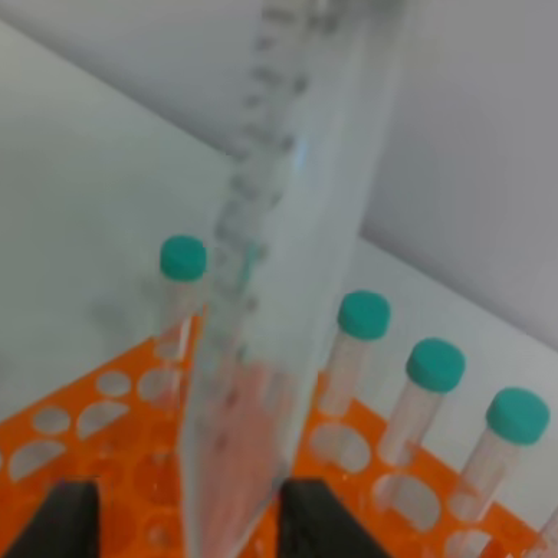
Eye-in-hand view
the cap at pixel (x=436, y=363) breadth	2.3 centimeters.
the test tube at pixel (x=519, y=413) distance from viewpoint	35.0 centimeters.
